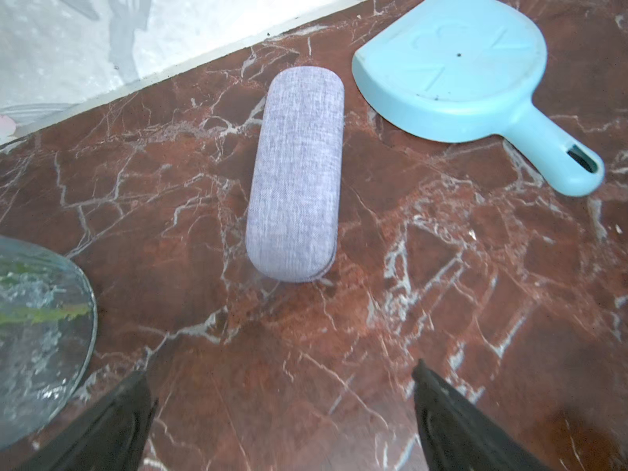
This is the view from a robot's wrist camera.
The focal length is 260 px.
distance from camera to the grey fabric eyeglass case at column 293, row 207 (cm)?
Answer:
Depth: 17.3 centimeters.
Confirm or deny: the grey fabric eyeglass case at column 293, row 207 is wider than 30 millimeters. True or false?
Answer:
true
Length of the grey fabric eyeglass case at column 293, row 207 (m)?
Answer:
About 0.157 meters.
